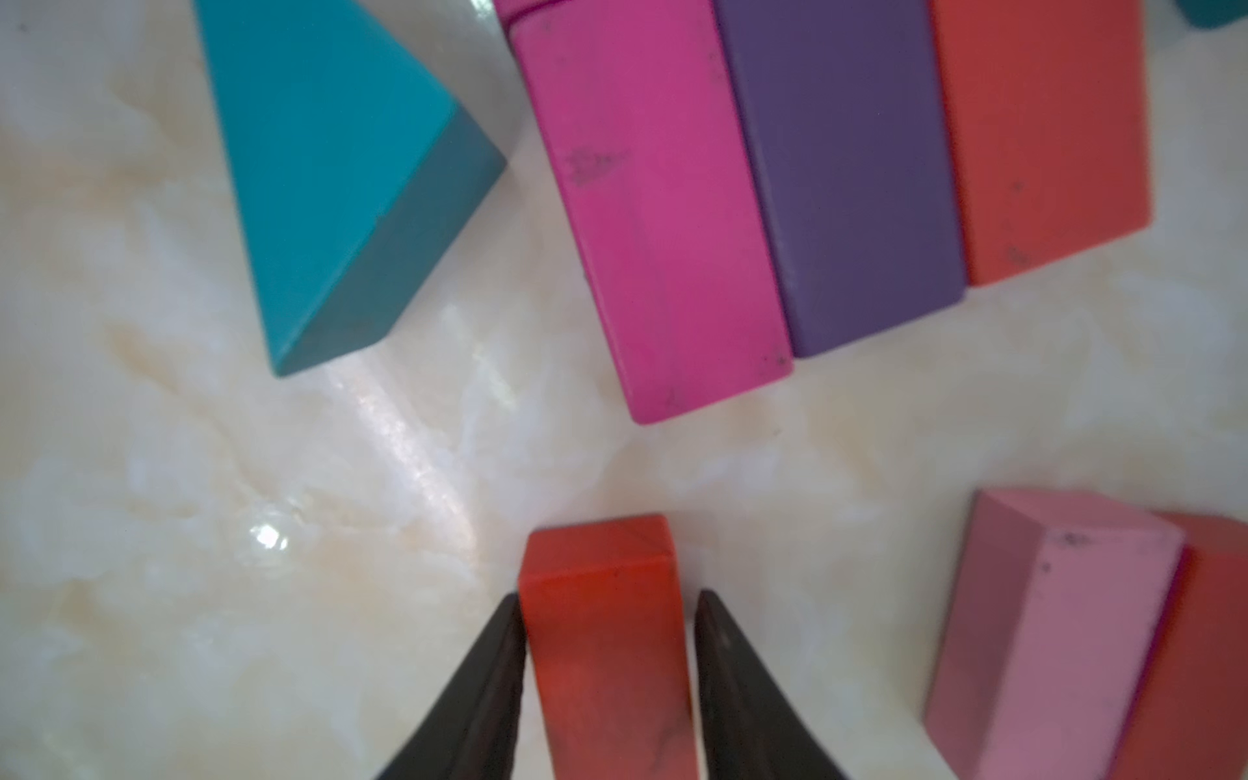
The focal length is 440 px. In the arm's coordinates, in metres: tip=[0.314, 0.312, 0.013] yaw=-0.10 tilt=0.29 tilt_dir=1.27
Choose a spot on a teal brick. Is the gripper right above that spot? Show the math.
Teal brick: pixel (366, 166)
Spot straight below the gripper: (612, 622)
Gap right in the image ~ -0.031 m
Gap up in the image ~ 0.081 m
Image right, in the arm's axes = (cos(yaw), sin(yaw)) = (cos(-0.10), sin(-0.10)) = (0.995, -0.100)
Image up, in the arm's axes = (-sin(yaw), cos(yaw)) = (0.100, 0.995)
Move = gap right * image right + gap up * image up = -0.031 * (0.995, -0.100) + 0.081 * (0.100, 0.995) = (-0.023, 0.084) m
Goal = tip + move = (0.314, 0.312) + (-0.023, 0.084) = (0.291, 0.396) m
Length of the move = sqrt((-0.023)**2 + 0.084**2) = 0.087 m
Lined up (within 0.02 m)? 0.087 >= 0.02, so no
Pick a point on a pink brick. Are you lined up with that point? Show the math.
Pink brick: pixel (1068, 559)
Spot straight below the gripper: (612, 622)
Gap right in the image ~ 0.086 m
Gap up in the image ~ 0.020 m
Image right, in the arm's axes = (cos(yaw), sin(yaw)) = (cos(-0.10), sin(-0.10)) = (0.995, -0.100)
Image up, in the arm's axes = (-sin(yaw), cos(yaw)) = (0.100, 0.995)
Move = gap right * image right + gap up * image up = 0.086 * (0.995, -0.100) + 0.020 * (0.100, 0.995) = (0.088, 0.011) m
Goal = tip + move = (0.314, 0.312) + (0.088, 0.011) = (0.402, 0.323) m
Length of the move = sqrt(0.088**2 + 0.011**2) = 0.089 m
Lined up (within 0.02 m)? 0.089 >= 0.02, so no
